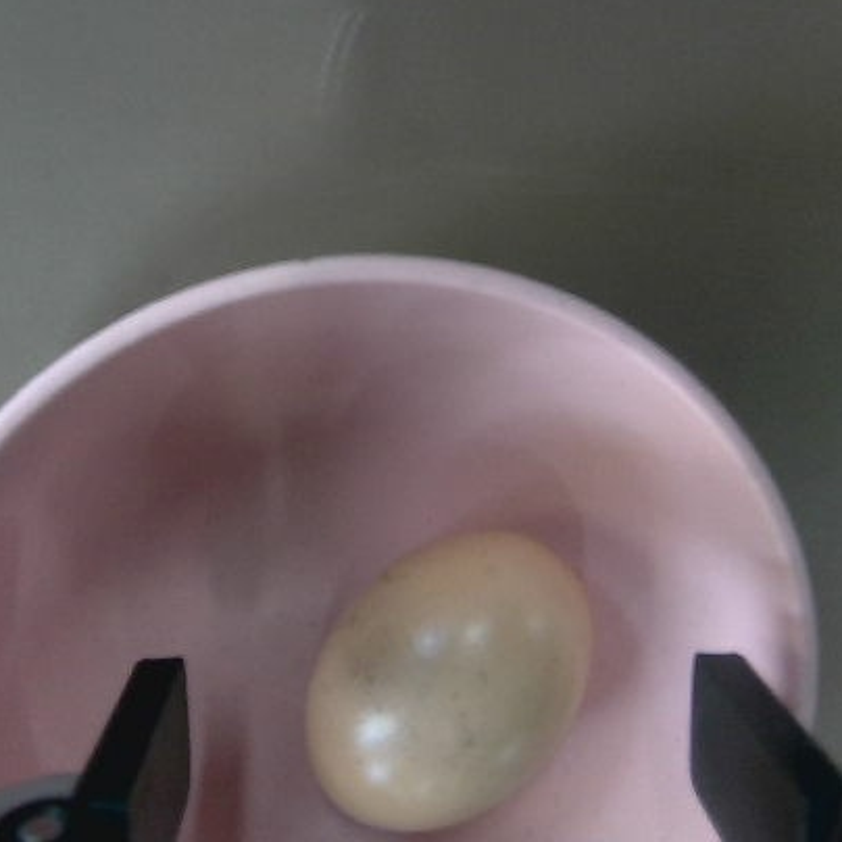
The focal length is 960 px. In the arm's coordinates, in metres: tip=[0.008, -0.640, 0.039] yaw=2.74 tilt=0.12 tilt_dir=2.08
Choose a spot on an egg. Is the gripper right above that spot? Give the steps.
Egg: at (449, 674)
Going straight down, the gripper lands at: (434, 691)
Error right in the picture ≈ 0.001 m
Error up in the picture ≈ 0.005 m
Picture right, in the arm's axes = (cos(yaw), sin(yaw)) = (cos(2.74), sin(2.74)) = (-0.920, 0.391)
Picture up, in the arm's axes = (-sin(yaw), cos(yaw)) = (-0.391, -0.920)
Move = error right · picture right + error up · picture up = 0.001 · (-0.920, 0.391) + 0.005 · (-0.391, -0.920) = (-0.003, -0.004) m
New position = tip + move = (0.008, -0.640) + (-0.003, -0.004) = (0.005, -0.644) m
Distance to move = √((-0.003)² + (-0.004)²) = 0.005 m
Lined up (within 0.02 m)? 0.005 < 0.02, so yes
